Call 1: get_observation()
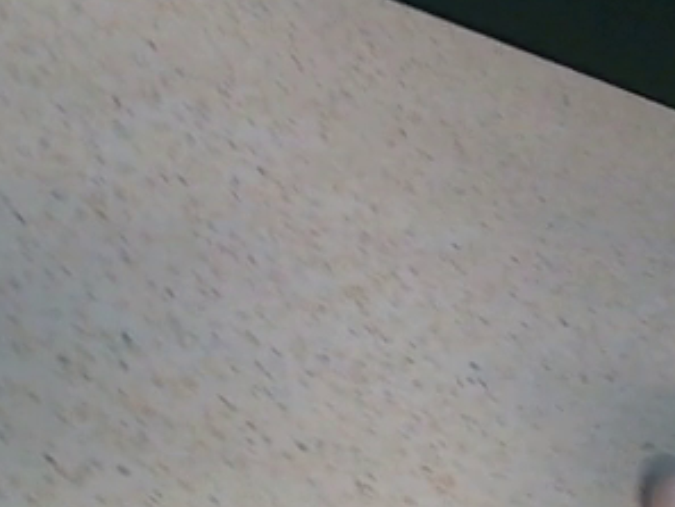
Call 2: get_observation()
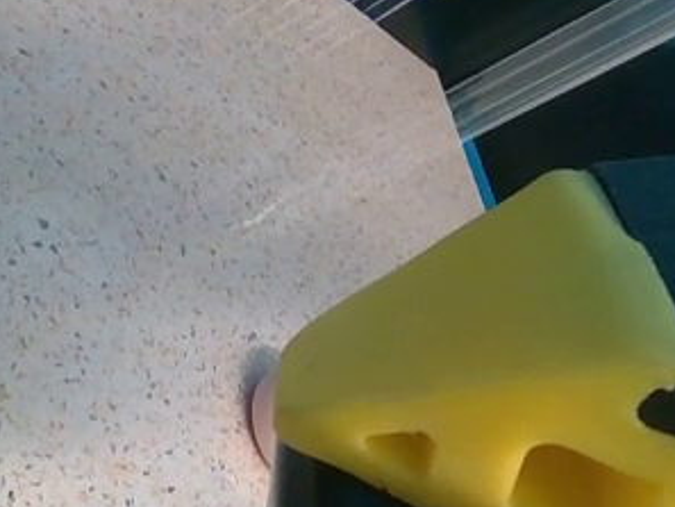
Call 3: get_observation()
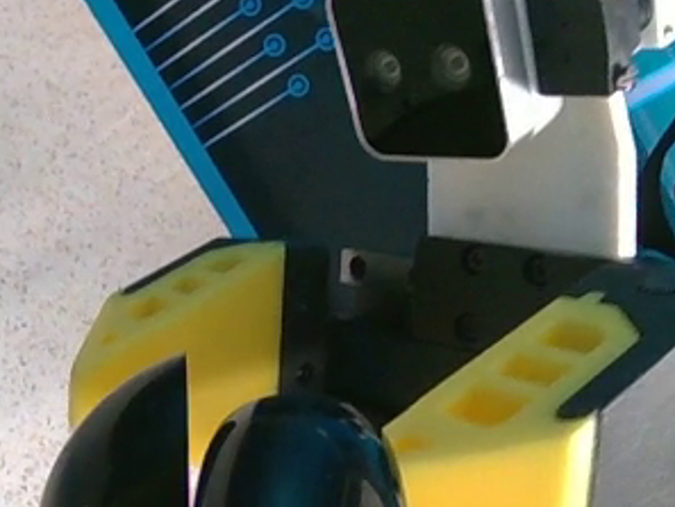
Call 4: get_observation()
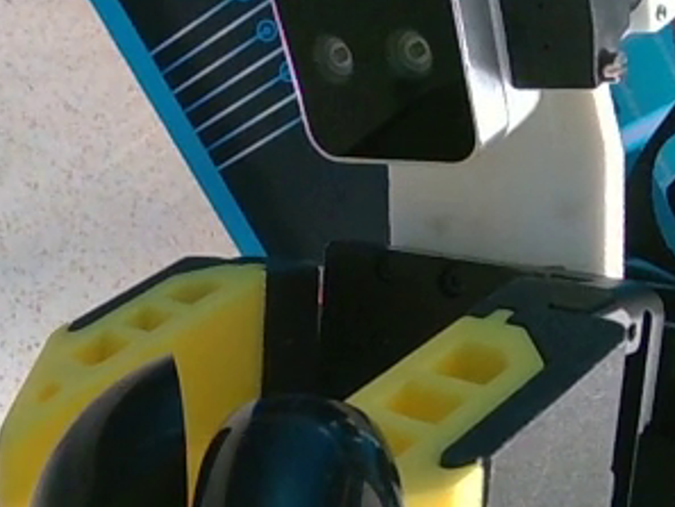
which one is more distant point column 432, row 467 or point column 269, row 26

point column 269, row 26

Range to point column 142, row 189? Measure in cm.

60.2

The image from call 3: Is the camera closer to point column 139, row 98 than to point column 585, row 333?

No.

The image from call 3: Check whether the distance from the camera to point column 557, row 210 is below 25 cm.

Yes.

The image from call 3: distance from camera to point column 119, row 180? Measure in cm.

58.2

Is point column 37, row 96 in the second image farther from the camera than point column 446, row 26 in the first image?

No.

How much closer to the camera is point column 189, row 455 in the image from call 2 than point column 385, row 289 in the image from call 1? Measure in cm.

11.5

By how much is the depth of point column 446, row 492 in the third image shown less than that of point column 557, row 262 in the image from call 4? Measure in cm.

4.7

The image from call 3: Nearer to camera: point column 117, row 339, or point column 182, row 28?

point column 117, row 339

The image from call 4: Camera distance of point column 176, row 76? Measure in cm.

74.5

